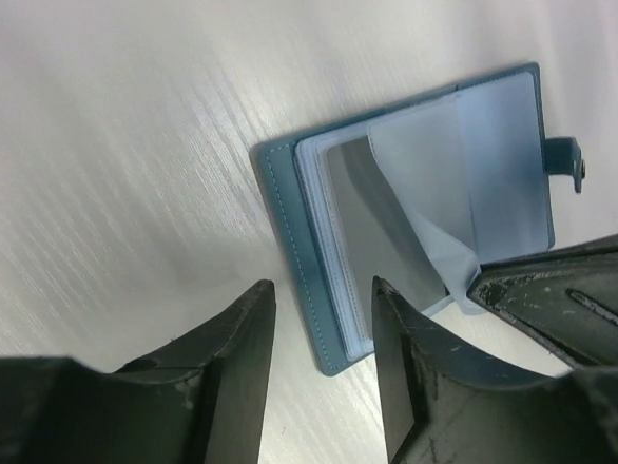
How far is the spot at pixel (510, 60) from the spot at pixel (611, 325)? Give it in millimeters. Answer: Roughly 134 mm
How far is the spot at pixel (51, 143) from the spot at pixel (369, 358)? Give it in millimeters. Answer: Roughly 151 mm
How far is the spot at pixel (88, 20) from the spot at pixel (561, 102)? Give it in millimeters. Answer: Roughly 234 mm
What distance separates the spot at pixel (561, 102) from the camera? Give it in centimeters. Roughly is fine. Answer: Roughly 23 cm
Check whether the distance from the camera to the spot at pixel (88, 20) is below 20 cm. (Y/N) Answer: Y
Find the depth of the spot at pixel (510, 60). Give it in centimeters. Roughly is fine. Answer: Roughly 20 cm
